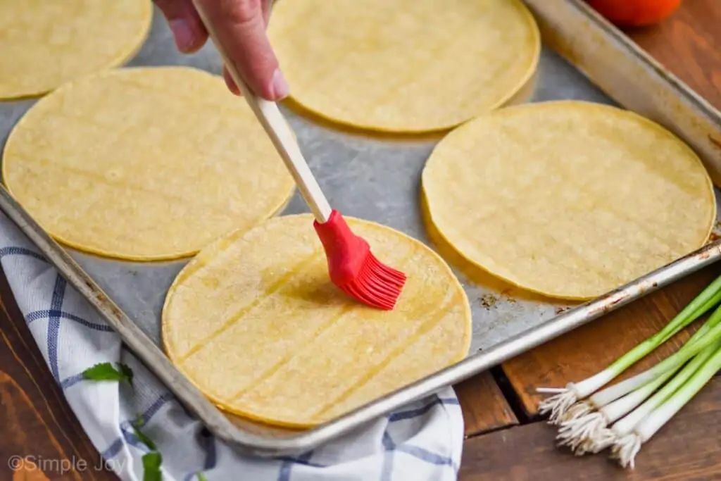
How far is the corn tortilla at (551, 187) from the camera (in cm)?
78.2
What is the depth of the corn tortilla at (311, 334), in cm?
72.6
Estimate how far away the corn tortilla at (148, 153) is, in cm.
79.6
